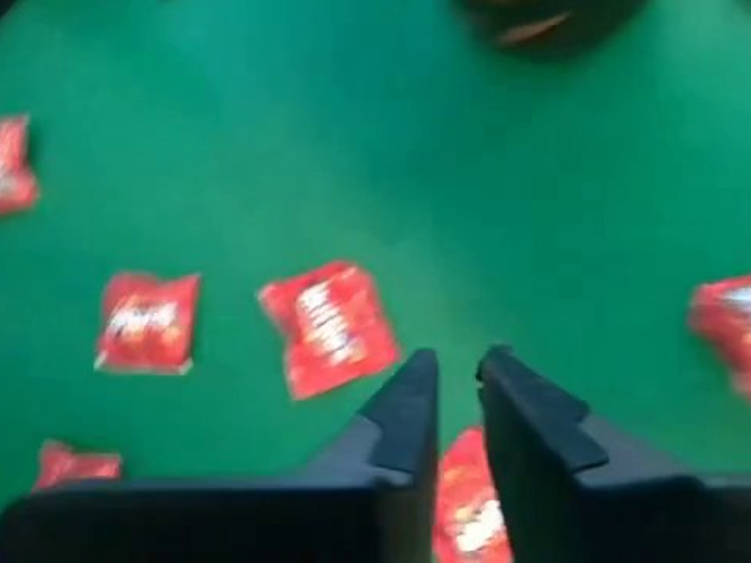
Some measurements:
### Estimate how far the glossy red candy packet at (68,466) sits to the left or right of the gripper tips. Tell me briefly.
That's 26.7 cm left.

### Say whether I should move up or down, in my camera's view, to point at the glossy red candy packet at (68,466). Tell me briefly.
Down, in the image.

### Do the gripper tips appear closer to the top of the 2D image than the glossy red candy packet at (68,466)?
Yes.

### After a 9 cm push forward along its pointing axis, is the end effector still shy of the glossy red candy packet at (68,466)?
yes

